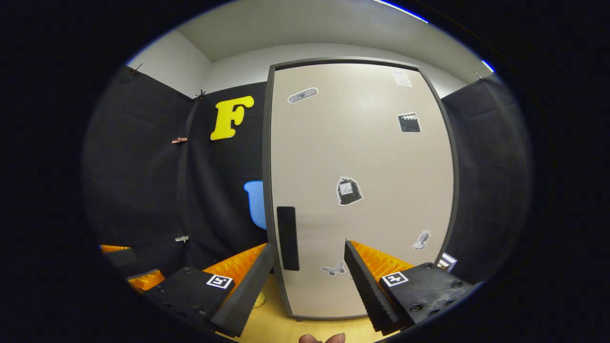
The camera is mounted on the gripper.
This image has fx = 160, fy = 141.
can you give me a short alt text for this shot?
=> gripper facing a beige door with stickers
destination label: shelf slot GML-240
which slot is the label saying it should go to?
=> GML-240
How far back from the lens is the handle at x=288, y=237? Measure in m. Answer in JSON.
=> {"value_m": 0.263}
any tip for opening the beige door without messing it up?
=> pull gently by the dark handle
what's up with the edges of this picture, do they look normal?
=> no, dark with fisheye distortion
